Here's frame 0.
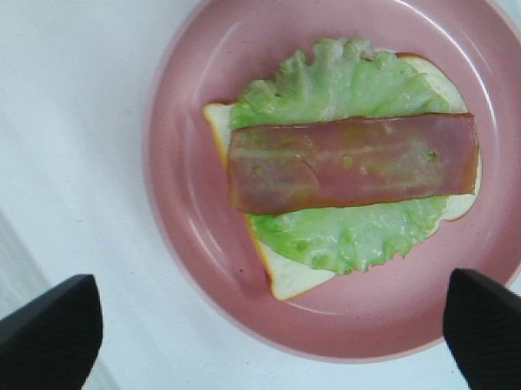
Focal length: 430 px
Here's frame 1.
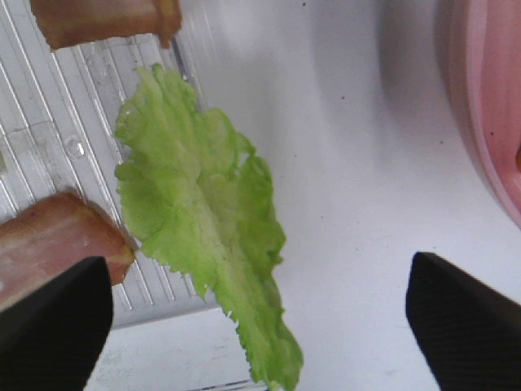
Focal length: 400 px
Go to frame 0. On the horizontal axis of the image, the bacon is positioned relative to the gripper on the right.
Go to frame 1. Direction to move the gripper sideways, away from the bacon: right.
